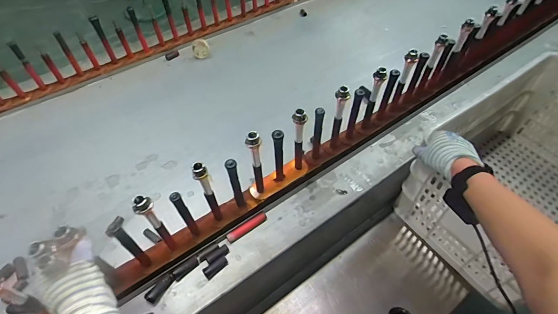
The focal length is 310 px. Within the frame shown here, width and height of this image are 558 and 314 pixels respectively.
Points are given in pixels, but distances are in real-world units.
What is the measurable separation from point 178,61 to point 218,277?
2.492 ft

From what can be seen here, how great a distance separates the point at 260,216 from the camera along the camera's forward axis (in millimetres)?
660

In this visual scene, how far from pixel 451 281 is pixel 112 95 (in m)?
1.077

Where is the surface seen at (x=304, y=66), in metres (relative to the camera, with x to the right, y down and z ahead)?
(0.093, -0.334, 1.151)

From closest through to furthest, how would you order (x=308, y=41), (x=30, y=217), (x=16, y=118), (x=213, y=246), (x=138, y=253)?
(x=138, y=253) → (x=213, y=246) → (x=30, y=217) → (x=16, y=118) → (x=308, y=41)

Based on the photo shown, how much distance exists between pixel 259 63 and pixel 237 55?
0.275 feet

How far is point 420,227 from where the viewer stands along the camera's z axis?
2.871 feet

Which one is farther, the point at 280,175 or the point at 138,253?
the point at 280,175

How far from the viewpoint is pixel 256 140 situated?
0.538 metres

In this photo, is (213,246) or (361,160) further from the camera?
(361,160)

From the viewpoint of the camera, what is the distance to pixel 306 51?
125.0 centimetres

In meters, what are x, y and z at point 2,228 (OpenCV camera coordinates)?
(-0.600, 0.155, 0.676)

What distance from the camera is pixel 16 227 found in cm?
67.3

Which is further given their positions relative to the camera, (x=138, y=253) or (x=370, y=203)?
(x=370, y=203)

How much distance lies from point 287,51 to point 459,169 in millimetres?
826

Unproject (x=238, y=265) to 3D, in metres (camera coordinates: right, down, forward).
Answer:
(-0.078, 0.210, 0.604)

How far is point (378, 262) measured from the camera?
79.7 centimetres

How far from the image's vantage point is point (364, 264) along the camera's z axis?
0.797 m

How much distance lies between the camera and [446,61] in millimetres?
1009

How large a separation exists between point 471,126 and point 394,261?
47.4 centimetres

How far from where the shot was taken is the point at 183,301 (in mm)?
564

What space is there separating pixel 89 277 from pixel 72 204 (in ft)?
1.286

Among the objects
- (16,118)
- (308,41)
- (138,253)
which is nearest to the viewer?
(138,253)
